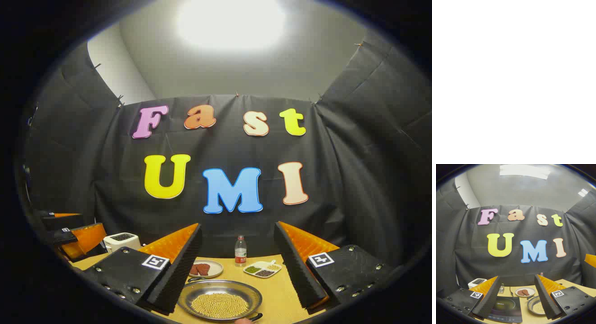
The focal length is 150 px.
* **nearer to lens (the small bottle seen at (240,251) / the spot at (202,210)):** the small bottle seen at (240,251)
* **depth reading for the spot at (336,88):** 26.8 in
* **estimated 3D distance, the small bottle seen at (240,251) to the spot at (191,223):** 13.4 in
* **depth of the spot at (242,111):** 41.8 in
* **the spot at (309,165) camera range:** 31.6 in
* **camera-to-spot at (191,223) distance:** 30.5 in
